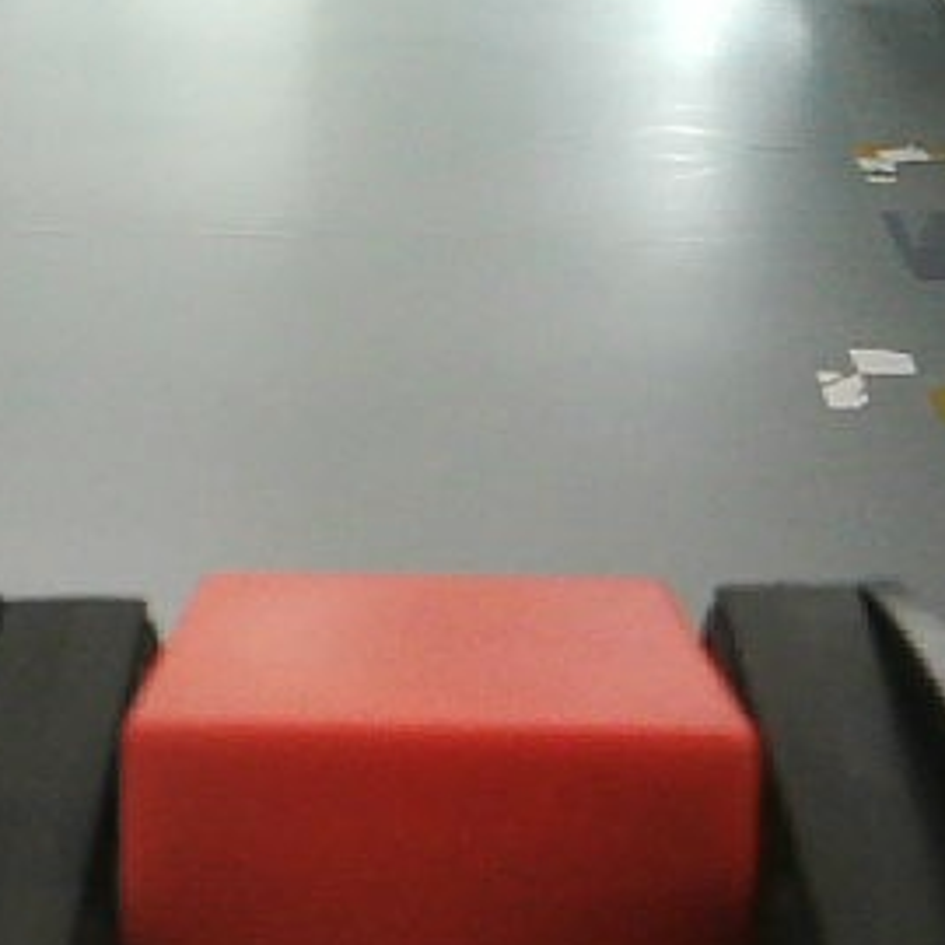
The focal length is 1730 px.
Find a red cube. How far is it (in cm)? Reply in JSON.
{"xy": [442, 810], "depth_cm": 8.9}
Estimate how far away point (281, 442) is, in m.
1.793
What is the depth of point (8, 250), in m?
2.133
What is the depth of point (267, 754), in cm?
8.8
